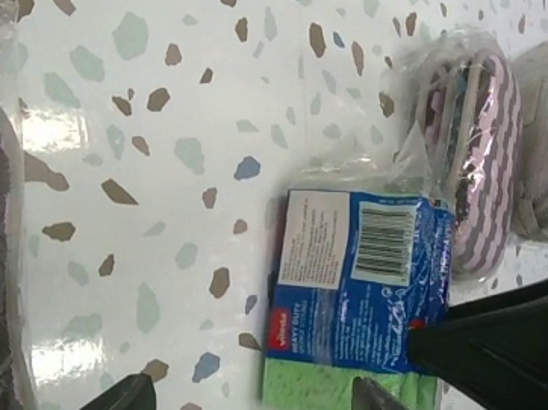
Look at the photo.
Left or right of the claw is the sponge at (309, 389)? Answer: Right.
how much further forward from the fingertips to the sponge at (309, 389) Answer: 8.2 cm.
